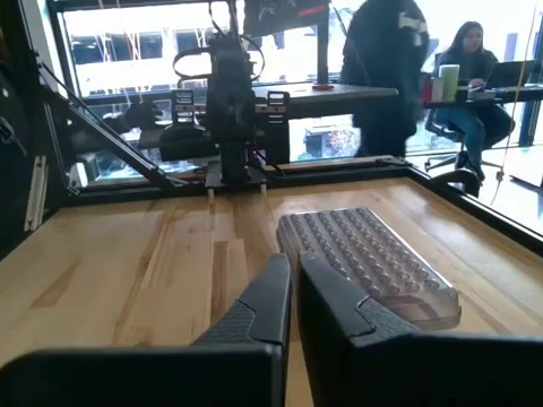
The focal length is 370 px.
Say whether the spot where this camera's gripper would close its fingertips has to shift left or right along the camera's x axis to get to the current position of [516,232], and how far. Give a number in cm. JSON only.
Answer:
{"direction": "right", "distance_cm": 32.8}

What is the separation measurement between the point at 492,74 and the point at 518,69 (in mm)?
179

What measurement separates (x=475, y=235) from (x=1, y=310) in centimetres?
60.9

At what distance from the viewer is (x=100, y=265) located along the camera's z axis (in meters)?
0.486

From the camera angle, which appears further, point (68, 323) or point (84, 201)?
point (84, 201)

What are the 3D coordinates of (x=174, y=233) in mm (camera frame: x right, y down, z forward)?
(-154, 47, 575)

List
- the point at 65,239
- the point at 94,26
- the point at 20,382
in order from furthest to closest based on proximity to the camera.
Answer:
the point at 94,26 → the point at 65,239 → the point at 20,382

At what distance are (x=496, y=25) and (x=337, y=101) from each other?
305.2cm

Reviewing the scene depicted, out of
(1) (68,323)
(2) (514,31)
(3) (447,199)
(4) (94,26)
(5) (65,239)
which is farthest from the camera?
(2) (514,31)

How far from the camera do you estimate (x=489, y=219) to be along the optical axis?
0.561 meters

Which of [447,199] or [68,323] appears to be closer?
[68,323]

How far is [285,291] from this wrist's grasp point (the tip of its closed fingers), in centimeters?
3.1

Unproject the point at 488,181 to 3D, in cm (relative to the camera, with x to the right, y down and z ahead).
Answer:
(184.8, -18.8, 322.0)

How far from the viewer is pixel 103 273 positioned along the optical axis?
0.467 metres

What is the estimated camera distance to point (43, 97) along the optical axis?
2.089 feet

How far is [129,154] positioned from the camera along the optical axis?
701 mm

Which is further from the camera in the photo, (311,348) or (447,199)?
(447,199)

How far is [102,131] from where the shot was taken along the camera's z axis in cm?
68.8

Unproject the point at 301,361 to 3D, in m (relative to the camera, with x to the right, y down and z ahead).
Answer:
(0.025, 0.137, 0.319)

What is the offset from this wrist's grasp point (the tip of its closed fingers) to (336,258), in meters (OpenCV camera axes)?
(0.055, 0.032, 0.237)

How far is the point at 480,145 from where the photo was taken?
2.995 meters

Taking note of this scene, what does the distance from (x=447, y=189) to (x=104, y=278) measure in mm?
575

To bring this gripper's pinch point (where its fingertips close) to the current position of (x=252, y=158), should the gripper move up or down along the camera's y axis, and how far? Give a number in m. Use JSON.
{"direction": "up", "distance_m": 0.113}

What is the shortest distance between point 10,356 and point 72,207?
1.412 ft

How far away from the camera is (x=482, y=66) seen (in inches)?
106.76

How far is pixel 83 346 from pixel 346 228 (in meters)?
0.292

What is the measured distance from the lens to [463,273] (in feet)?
1.428
